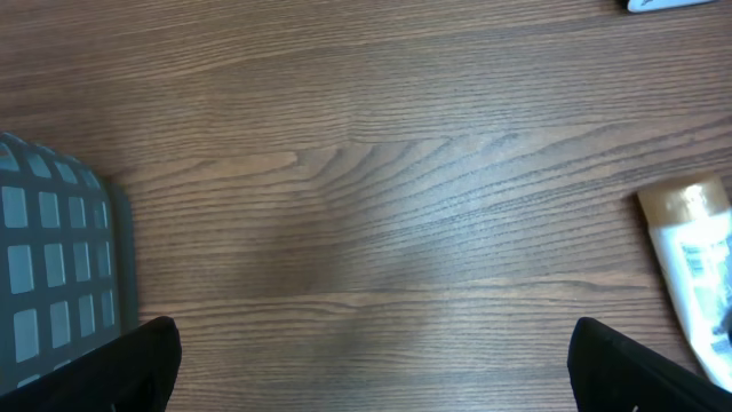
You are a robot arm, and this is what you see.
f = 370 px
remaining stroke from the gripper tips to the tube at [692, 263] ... 15.8 centimeters
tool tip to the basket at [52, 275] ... 22.9 centimeters
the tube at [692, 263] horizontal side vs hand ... Right
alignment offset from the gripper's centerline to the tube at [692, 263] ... 24.3 centimeters to the right; 8.7 centimeters down
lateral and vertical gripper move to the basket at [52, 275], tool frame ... 19.1 centimeters to the left; 6.3 centimeters down
